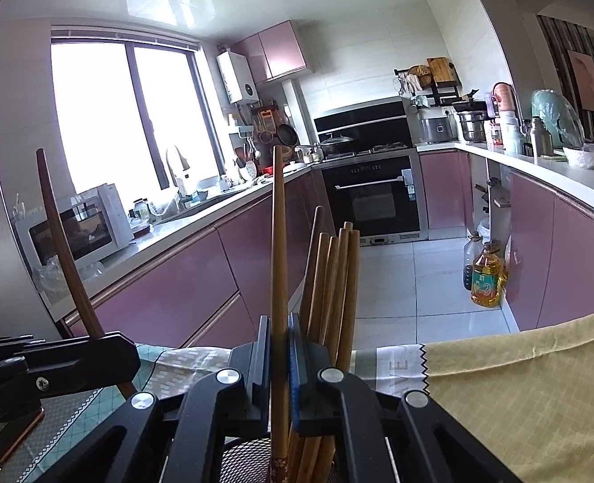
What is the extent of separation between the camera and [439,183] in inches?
77.90

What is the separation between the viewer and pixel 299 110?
2592 millimetres

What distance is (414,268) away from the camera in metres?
1.845

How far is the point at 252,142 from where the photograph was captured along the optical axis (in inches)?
95.23

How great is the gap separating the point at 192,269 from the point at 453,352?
91.4 centimetres

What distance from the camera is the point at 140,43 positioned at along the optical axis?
1.399 metres

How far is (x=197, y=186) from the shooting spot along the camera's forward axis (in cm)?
177.6

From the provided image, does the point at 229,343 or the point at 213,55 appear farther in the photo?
the point at 213,55

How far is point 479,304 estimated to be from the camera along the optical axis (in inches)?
50.13

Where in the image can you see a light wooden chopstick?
[280, 251]

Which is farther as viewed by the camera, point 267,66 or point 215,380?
point 267,66

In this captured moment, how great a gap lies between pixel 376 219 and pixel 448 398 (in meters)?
2.198

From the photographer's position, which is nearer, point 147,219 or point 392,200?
point 147,219

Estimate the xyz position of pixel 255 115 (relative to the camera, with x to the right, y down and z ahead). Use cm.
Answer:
(-39.5, -127.9, 254.9)

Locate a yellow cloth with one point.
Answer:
[520,394]

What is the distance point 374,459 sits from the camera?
0.147 ft

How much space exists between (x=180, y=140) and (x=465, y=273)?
7.195 feet

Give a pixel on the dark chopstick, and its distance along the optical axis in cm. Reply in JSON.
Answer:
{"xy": [65, 251], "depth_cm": 7.6}

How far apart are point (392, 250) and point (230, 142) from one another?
1.657 metres

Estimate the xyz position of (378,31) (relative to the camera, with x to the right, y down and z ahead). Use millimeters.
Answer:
(850, -2078, 2044)
